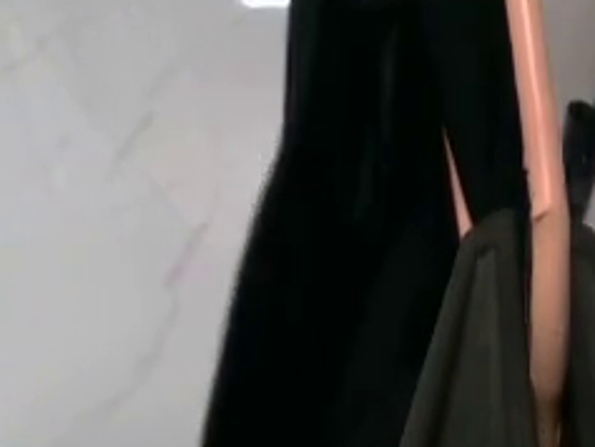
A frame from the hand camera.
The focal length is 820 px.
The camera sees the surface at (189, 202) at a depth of 1.67 metres.
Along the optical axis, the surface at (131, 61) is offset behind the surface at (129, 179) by 0.26 metres.
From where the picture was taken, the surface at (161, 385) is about 1.38 metres away.
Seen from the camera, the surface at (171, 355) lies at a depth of 1.43 metres.
